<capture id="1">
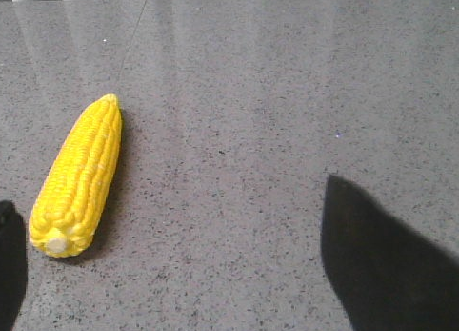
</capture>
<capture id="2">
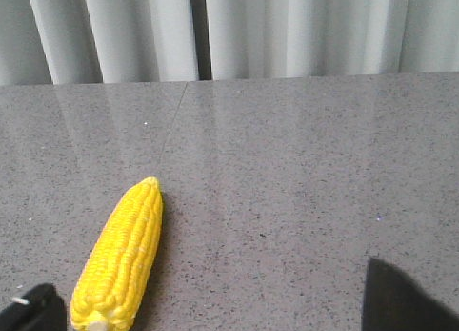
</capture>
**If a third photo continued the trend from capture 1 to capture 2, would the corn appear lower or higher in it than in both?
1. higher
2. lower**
2

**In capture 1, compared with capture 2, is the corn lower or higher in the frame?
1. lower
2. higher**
2

